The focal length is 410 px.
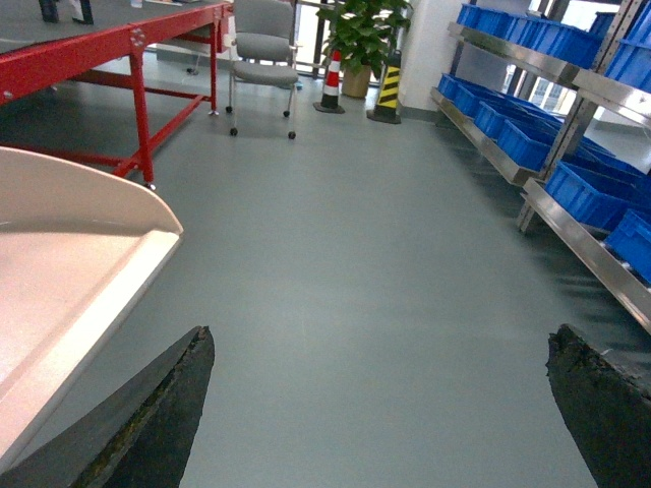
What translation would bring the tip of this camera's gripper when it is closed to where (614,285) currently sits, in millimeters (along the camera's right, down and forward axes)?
(1117, 101, 1516)

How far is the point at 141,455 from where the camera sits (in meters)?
0.066

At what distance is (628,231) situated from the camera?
171.0 centimetres

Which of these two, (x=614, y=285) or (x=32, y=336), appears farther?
(x=614, y=285)

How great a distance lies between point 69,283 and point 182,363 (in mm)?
212

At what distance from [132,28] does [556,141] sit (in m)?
2.237

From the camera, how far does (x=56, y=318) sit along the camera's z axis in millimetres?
231

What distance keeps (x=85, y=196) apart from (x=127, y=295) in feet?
0.271

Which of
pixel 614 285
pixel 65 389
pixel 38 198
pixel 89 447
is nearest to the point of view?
pixel 89 447

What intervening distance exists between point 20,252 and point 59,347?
0.296 feet

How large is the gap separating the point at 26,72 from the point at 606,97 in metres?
2.166

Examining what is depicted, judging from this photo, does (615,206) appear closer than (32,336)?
No

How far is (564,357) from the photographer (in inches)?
3.49

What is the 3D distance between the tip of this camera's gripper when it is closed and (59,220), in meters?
0.273

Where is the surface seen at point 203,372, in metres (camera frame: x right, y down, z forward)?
(-0.029, 0.027, 0.091)

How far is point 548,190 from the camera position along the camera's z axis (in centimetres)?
214.1

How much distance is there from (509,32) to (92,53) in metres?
2.562

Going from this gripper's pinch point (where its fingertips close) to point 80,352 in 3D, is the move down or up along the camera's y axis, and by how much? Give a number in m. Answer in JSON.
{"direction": "down", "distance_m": 0.030}

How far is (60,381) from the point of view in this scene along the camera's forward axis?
205 mm

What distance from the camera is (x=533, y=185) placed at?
2252 millimetres

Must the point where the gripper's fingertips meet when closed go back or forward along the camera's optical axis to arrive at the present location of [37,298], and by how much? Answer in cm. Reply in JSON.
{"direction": "forward", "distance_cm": 13.8}

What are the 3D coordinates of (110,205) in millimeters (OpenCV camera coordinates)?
(-154, -34, 282)

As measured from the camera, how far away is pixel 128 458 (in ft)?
0.207

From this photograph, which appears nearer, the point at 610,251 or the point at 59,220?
the point at 59,220

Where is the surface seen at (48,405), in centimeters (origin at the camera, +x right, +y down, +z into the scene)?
(-14.2, 7.6, 20.3)

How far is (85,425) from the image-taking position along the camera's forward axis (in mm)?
74

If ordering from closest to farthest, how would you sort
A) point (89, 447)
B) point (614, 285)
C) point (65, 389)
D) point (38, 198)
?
1. point (89, 447)
2. point (65, 389)
3. point (38, 198)
4. point (614, 285)
